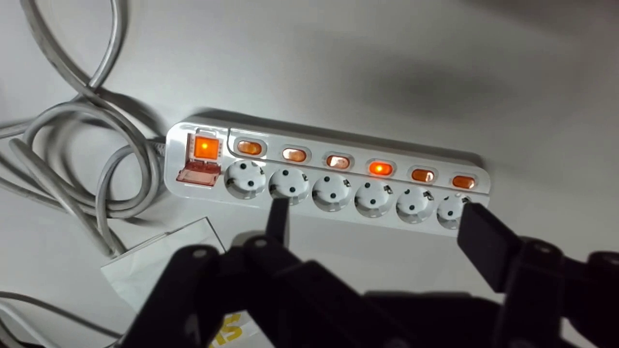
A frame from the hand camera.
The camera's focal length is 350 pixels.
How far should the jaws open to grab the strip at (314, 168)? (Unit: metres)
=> About 0.090 metres.
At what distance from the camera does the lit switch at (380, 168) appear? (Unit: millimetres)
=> Its depth is about 341 millimetres.
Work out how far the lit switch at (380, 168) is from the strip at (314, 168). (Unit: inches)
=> Estimated: 2.5 inches.
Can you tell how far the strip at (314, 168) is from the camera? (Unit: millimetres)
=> Estimated at 336 millimetres.
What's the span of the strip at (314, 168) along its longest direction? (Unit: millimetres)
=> 313 millimetres.
